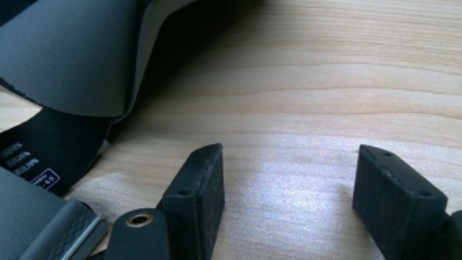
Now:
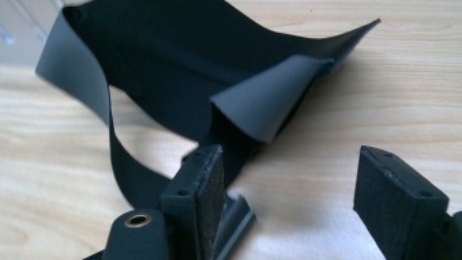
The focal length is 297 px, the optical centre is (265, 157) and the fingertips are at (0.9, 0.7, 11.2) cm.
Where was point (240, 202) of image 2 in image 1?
[72, 207]
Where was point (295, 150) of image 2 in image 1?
[182, 122]
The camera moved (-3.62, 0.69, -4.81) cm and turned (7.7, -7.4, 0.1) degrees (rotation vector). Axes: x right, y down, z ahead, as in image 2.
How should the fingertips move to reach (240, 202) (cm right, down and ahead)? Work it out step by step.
Match in image 1: (72, 207)
Lens distortion: small
Without the rotation = (72, 207) rotated by (-7.7, 7.4, -0.1) degrees = (118, 244)
Disparity in x = 118 - 240 = -122 px
Pixels from centre = 118 - 265 = -147 px
Depth = (focal length · move right - pixels from centre · move ahead) / disparity = (297 · (-3.62) - (-147) · (-4.81)) / (-122) = (-1075.14 - 707.07) / (-122) = -1782.21 / (-122) = 14.6 cm
Right of the camera = (x - centre x) · depth / focal length = (240 - 265) · 14.6 / 297 = -1.2 cm
Down from the camera = (y - centre y) · depth / focal length = (202 - 157) · 14.6 / 297 = 2.2 cm
From the fingertips = (right, down, depth) - fingertips = (-1.2, 2.2, 14.6) - (0.9, 0.7, 11.2) = (-2.1, 1.5, 3.4) cm
Between the fingers? no
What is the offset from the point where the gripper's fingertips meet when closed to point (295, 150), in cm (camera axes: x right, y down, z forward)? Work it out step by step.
Match in image 1: (182, 122)
Lens distortion: small
Without the rotation = (182, 122) rotated by (-7.7, 7.4, -0.1) degrees = (223, 163)
Disparity in x = 223 - 295 = -72 px
Pixels from centre = 223 - 265 = -42 px
Depth = (focal length · move right - pixels from centre · move ahead) / disparity = (297 · (-3.62) - (-42) · (-4.81)) / (-72) = (-1075.14 - 202.02) / (-72) = -1277.16 / (-72) = 17.7 cm
Right of the camera = (x - centre x) · depth / focal length = (295 - 265) · 17.7 / 297 = 1.8 cm
Down from the camera = (y - centre y) · depth / focal length = (150 - 157) · 17.7 / 297 = -0.4 cm
From the fingertips = (right, down, depth) - fingertips = (1.8, -0.4, 17.7) - (0.9, 0.7, 11.2) = (0.9, -1.1, 6.5) cm
Between the fingers? no
